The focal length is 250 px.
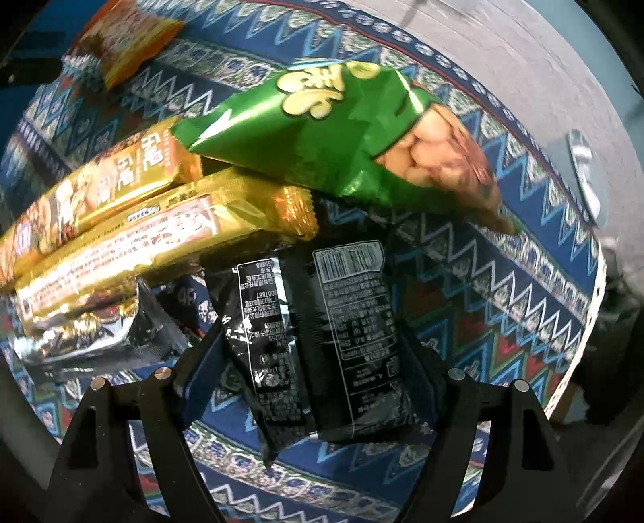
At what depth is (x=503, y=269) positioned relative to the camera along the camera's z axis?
102mm

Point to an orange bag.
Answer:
(125, 44)

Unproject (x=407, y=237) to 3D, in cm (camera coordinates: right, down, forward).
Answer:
(4.2, -1.0, 10.4)

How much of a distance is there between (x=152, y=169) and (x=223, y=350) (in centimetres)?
7.6

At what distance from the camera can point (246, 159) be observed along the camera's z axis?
0.07 metres

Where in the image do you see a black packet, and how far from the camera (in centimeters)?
[322,342], 8.1 centimeters

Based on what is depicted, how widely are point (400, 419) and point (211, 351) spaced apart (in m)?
0.08

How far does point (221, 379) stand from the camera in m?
0.10

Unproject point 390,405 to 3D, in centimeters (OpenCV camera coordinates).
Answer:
(2.9, 5.4, 7.8)

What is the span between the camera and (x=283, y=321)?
0.270 ft

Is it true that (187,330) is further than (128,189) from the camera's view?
Yes

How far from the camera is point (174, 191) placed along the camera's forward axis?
7.5 cm

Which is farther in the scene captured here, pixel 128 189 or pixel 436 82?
pixel 436 82

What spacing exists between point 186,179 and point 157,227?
0.87 inches

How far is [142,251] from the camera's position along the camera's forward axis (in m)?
0.07

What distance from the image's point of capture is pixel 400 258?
0.339 feet

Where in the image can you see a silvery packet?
[93, 342]

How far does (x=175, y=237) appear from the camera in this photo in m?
0.07

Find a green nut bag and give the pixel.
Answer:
(342, 133)

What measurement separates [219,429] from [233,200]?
10.9cm
